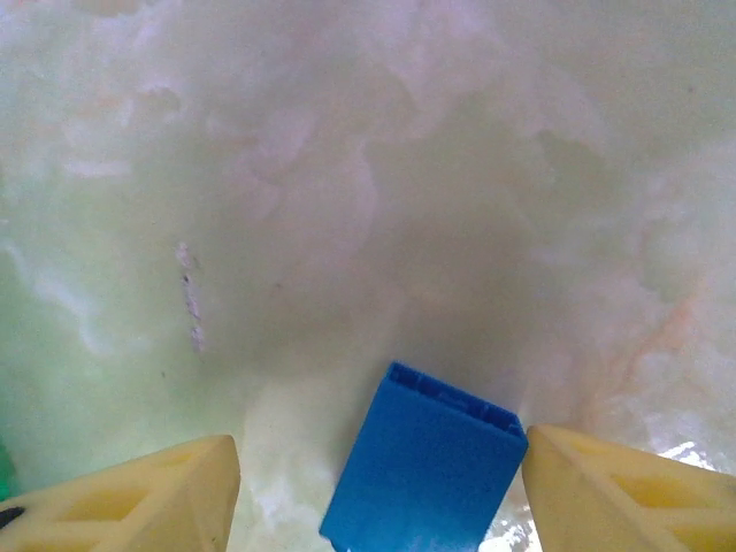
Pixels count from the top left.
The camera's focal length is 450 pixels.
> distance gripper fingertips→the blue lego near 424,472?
Approximately 1.0 cm.
